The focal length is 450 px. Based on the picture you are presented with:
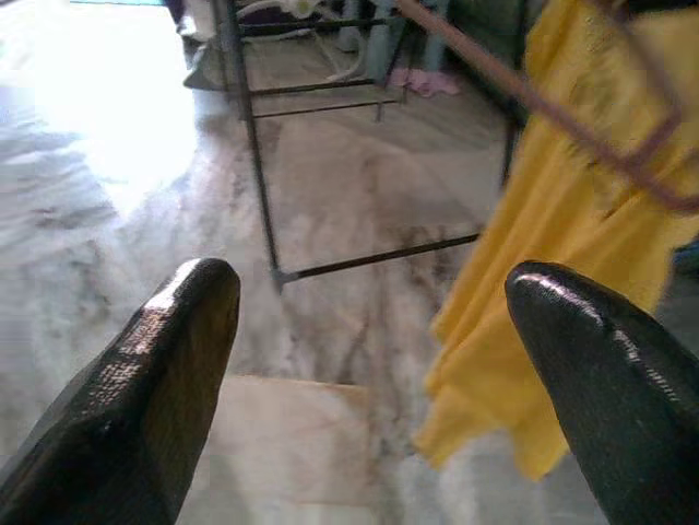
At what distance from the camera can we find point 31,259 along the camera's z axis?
3.068 feet

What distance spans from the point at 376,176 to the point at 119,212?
636 millimetres

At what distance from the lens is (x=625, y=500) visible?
66mm

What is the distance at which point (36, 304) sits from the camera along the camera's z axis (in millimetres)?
868

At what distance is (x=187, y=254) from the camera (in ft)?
3.179

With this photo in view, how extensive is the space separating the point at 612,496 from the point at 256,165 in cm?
77.9

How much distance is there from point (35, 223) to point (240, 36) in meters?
0.671

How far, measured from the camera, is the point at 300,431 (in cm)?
74.7

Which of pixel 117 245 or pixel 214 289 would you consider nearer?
pixel 214 289

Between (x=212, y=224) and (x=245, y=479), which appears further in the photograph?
(x=212, y=224)

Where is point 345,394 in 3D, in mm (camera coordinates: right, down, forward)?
(-11, 235, 794)

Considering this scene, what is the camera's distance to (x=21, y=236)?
97.2cm

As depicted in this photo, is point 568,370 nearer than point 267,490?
Yes

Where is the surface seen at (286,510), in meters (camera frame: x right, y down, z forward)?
(-0.098, 0.374, 0.668)

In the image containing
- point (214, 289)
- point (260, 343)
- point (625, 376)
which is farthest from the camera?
point (260, 343)

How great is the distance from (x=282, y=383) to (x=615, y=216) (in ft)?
2.108

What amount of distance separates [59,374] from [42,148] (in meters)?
0.697

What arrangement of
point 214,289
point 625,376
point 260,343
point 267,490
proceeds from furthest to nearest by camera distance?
point 260,343
point 267,490
point 214,289
point 625,376

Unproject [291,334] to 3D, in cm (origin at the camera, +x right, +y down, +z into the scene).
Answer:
(-11.7, 13.9, 86.1)

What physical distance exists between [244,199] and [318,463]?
2.106 feet

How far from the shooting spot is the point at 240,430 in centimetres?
74.1

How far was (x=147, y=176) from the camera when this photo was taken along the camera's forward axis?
3.681 ft

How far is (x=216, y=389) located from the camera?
9.0 centimetres
